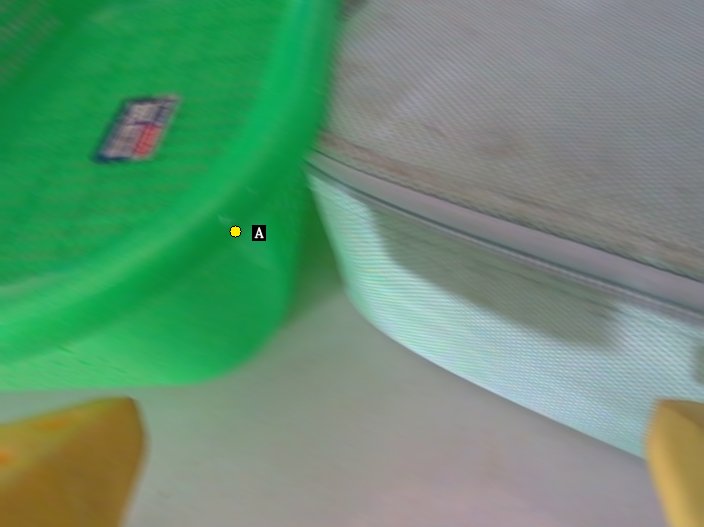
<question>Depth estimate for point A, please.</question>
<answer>9.6 cm</answer>
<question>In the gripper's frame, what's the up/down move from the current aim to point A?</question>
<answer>Up 3.1 cm</answer>
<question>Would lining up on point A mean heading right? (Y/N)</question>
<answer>N</answer>
